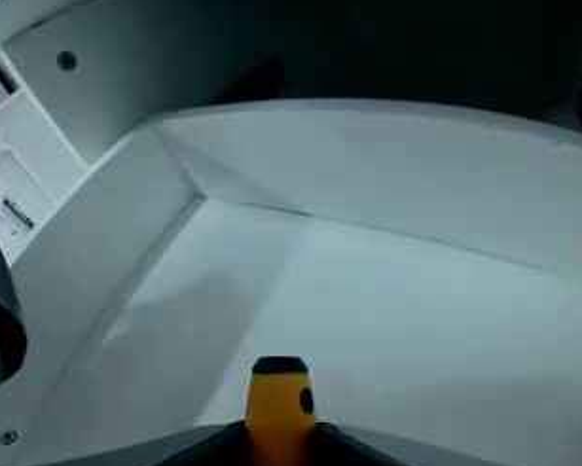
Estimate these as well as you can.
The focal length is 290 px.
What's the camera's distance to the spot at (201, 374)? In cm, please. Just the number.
13.9
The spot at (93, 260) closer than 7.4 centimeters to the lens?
Nope
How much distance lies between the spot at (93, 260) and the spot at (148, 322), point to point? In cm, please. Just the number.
5.7
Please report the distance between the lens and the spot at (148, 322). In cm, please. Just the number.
17.0
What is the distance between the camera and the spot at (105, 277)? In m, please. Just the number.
0.177
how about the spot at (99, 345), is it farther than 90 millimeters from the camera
Yep
